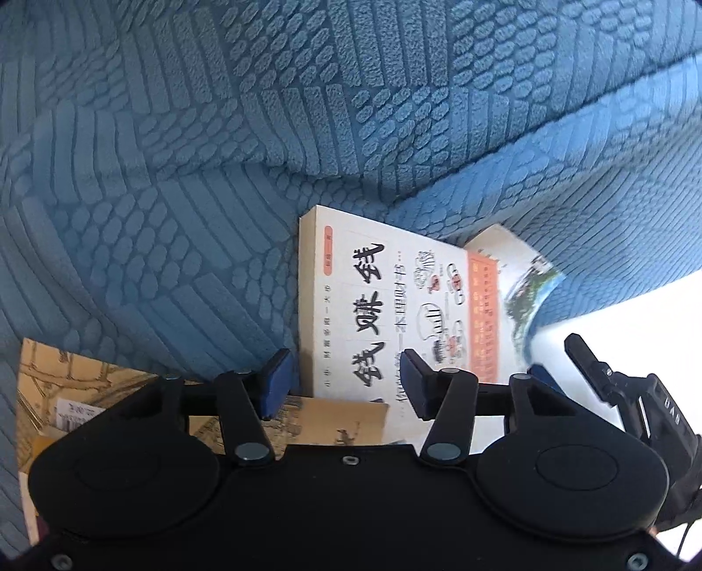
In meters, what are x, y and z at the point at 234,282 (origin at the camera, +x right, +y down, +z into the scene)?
(-0.060, 0.001, 0.166)

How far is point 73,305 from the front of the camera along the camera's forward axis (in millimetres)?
106

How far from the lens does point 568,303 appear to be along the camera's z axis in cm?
38.9

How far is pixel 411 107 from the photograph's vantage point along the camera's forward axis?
0.184 meters

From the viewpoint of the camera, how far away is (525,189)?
194 mm

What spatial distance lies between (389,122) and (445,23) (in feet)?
0.254

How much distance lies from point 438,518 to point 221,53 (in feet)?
0.747

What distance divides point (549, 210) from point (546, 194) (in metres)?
0.050

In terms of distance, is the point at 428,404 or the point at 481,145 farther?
the point at 481,145

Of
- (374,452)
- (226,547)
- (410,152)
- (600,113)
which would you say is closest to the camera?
(226,547)

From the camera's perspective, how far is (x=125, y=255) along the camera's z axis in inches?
5.04

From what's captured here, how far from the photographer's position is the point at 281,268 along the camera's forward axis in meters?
0.187

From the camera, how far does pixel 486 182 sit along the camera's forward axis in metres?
0.204

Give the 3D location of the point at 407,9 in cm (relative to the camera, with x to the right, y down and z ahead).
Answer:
(3.1, -14.3, 13.0)

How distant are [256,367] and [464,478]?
0.128 meters

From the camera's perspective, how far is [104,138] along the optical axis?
12.7cm

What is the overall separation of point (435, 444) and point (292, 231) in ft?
0.516

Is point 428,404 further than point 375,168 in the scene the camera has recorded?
No

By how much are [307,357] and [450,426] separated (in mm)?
118

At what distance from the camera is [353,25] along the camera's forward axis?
144 millimetres

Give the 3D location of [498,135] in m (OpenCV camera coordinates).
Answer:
(0.097, -0.093, 0.186)

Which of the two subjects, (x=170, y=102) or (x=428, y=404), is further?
(x=170, y=102)

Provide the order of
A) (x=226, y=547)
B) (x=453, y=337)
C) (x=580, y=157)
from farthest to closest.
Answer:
(x=453, y=337) → (x=580, y=157) → (x=226, y=547)
